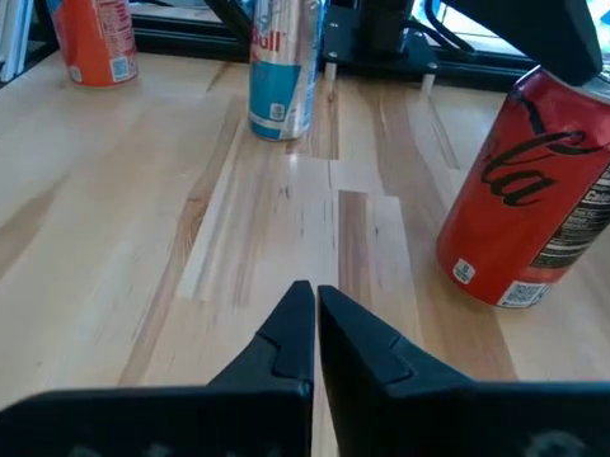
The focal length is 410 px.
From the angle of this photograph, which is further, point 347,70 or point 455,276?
point 347,70

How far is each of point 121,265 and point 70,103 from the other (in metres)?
0.215

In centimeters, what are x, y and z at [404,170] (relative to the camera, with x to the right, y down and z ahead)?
(7.9, -4.6, 33.2)

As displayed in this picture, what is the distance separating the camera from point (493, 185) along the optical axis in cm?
19.3

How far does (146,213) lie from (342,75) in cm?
29.7

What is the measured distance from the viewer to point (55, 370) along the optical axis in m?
0.179

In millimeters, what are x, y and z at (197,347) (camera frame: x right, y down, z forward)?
(-52, 57, 197)

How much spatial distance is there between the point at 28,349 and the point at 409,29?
19.74 inches

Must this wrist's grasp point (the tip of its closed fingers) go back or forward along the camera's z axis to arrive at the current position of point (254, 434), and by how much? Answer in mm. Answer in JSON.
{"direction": "back", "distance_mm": 75}

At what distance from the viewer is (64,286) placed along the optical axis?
0.213 m

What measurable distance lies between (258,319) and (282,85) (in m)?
0.182

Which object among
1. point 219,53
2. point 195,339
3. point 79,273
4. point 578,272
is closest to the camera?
point 195,339

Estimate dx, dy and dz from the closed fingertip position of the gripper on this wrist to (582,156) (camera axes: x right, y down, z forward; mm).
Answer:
(100, -46, 51)

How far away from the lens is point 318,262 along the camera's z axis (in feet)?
0.811

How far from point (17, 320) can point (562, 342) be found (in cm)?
28.1

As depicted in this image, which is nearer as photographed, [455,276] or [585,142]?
[585,142]

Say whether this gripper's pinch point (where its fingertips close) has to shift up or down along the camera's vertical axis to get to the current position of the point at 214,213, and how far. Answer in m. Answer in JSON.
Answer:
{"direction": "up", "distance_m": 0.028}

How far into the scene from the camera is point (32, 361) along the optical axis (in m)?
0.181

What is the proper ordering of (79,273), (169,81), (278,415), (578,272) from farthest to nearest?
(169,81), (578,272), (79,273), (278,415)

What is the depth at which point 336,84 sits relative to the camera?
0.445 meters

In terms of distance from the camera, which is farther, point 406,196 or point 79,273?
point 406,196

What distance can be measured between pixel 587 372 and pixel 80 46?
43.2cm

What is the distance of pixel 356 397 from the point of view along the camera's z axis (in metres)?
0.070

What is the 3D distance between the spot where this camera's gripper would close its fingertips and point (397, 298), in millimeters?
134

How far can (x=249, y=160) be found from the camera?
32.1cm

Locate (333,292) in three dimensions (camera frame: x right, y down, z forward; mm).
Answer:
(7, 15, 99)

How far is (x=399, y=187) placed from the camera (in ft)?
1.029
